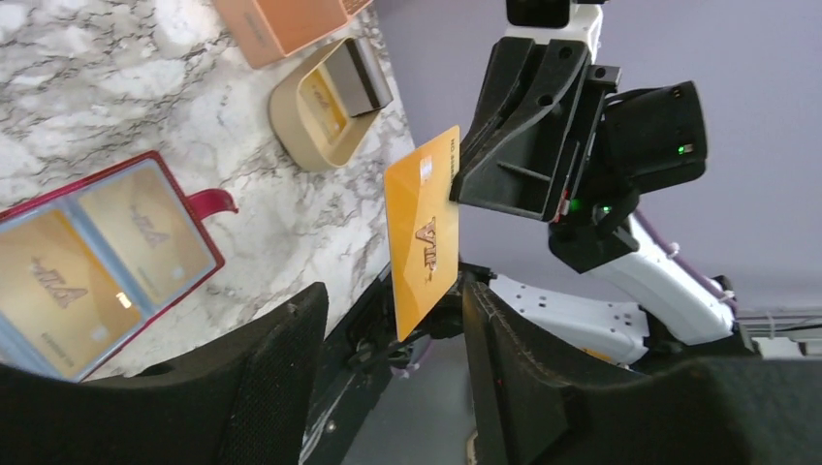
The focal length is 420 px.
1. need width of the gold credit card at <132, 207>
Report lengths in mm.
57 mm
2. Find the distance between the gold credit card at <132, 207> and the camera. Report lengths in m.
0.284 m
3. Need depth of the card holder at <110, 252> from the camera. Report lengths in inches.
10.6 in
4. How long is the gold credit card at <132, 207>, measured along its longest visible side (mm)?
91 mm
